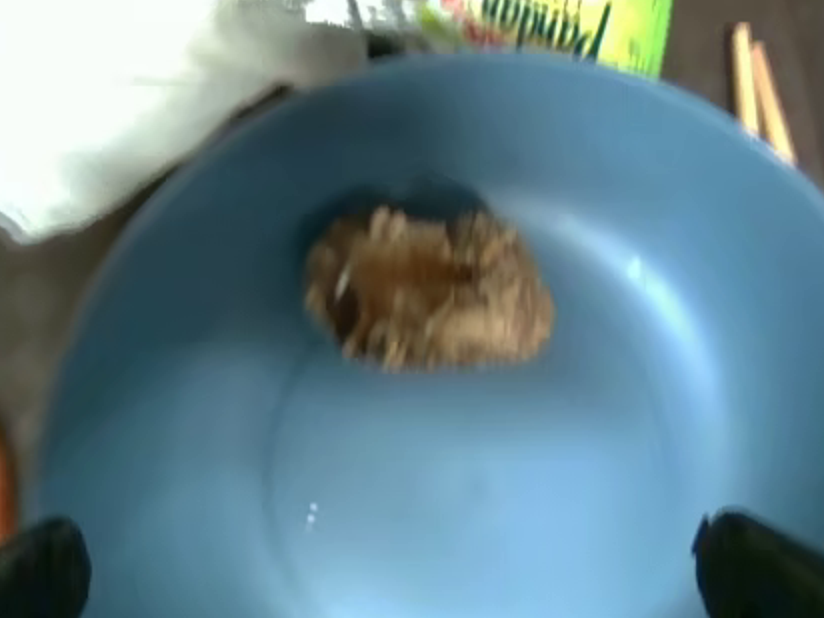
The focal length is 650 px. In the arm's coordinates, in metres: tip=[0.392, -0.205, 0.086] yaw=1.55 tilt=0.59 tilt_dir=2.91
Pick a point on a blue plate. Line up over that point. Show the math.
Blue plate: pixel (353, 521)
Where the gripper would land: (347, 479)
Error right in the picture ≈ 0.002 m
Error up in the picture ≈ -0.011 m
Picture right, in the arm's axes = (cos(yaw), sin(yaw)) = (cos(1.55), sin(1.55)) = (0.021, 1.000)
Picture up, in the arm's axes = (-sin(yaw), cos(yaw)) = (-1.000, 0.021)
Move = error right · picture right + error up · picture up = 0.002 · (0.021, 1.000) + (-0.011) · (-1.000, 0.021) = (0.011, 0.002) m
Target = tip + move = (0.392, -0.205) + (0.011, 0.002) = (0.403, -0.203) m
Length of the move = √(0.011² + 0.002²) = 0.011 m
Lined up already (within 0.02 m)? 0.011 < 0.02, so yes
